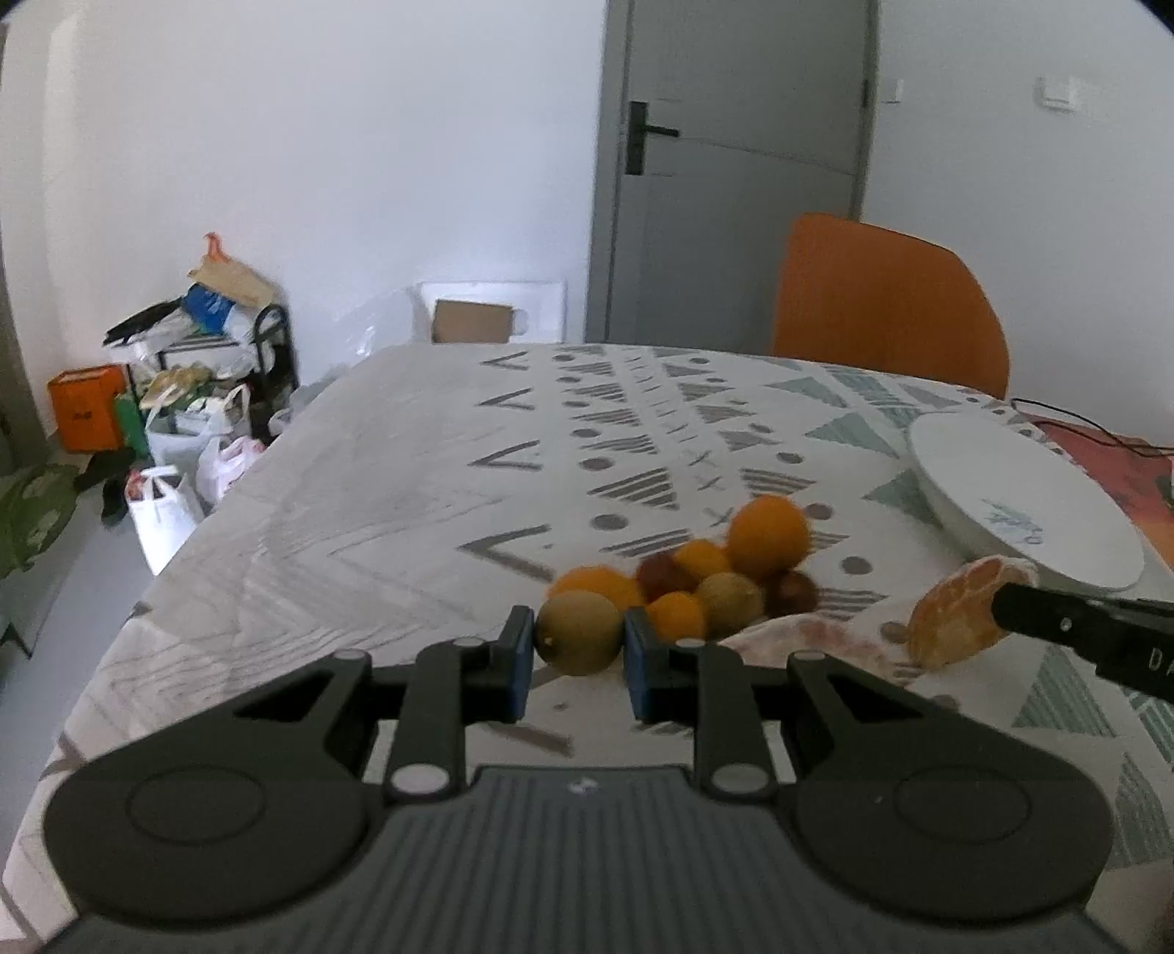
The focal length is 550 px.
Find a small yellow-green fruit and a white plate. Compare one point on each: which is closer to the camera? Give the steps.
Small yellow-green fruit: pixel (580, 624), depth: about 13.8 cm
White plate: pixel (996, 488), depth: about 32.8 cm
Depths: 13.8 < 32.8
Closer to the camera: small yellow-green fruit
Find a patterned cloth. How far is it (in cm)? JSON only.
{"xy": [430, 494], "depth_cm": 29.2}
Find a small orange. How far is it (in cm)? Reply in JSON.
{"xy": [768, 541], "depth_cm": 23.2}
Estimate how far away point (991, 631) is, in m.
0.164
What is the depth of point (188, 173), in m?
1.257
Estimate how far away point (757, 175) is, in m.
1.441
